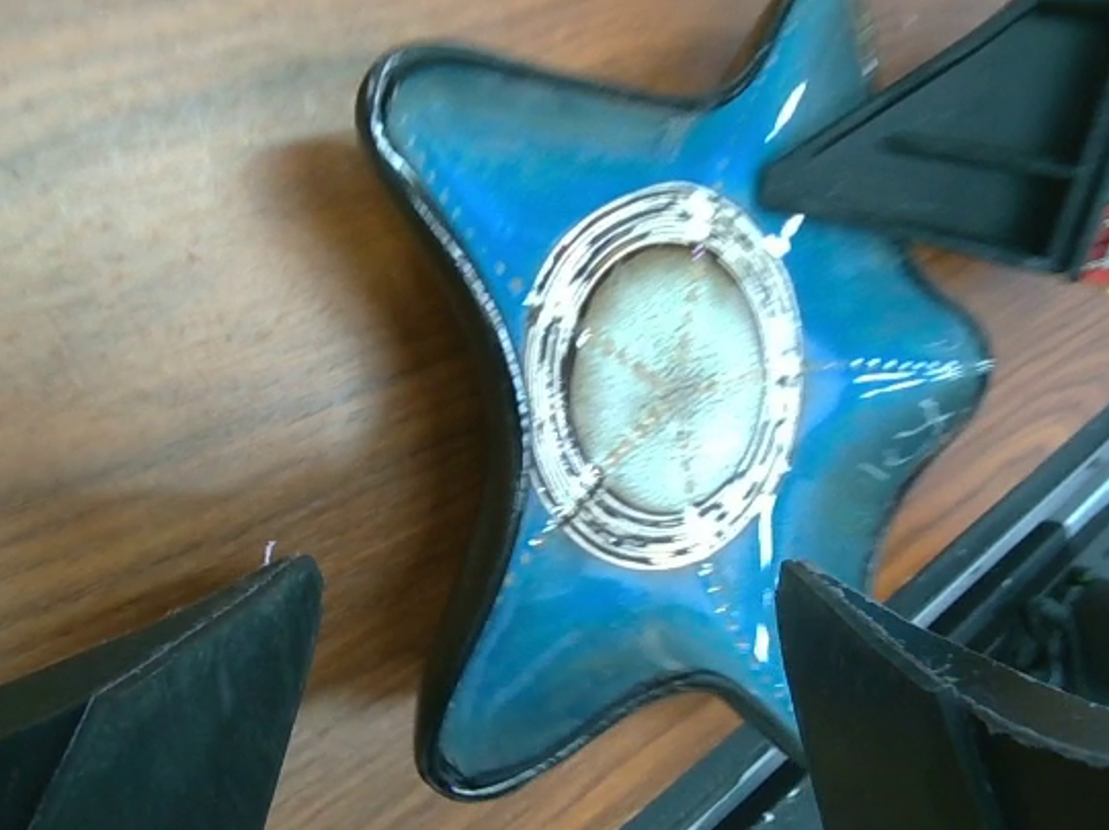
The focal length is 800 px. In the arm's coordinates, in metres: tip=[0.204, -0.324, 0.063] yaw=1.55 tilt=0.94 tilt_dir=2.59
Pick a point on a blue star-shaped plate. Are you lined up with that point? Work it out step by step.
Blue star-shaped plate: at (722, 378)
Spot straight below the gripper: (511, 566)
Gap right in the image ≈ 0.085 m
Gap up in the image ≈ 0.039 m
Image right, in the arm's axes = (cos(yaw), sin(yaw)) = (cos(1.55), sin(1.55)) = (0.021, 1.000)
Image up, in the arm's axes = (-sin(yaw), cos(yaw)) = (-1.000, 0.021)
Move = gap right · image right + gap up · image up = 0.085 · (0.021, 1.000) + 0.039 · (-1.000, 0.021) = (-0.037, 0.086) m
Target = tip + move = (0.204, -0.324) + (-0.037, 0.086) = (0.167, -0.238) m
Length of the move = √((-0.037)² + 0.086²) = 0.094 m
Lined up (within 0.02 m)? 0.094 ≥ 0.02, so no
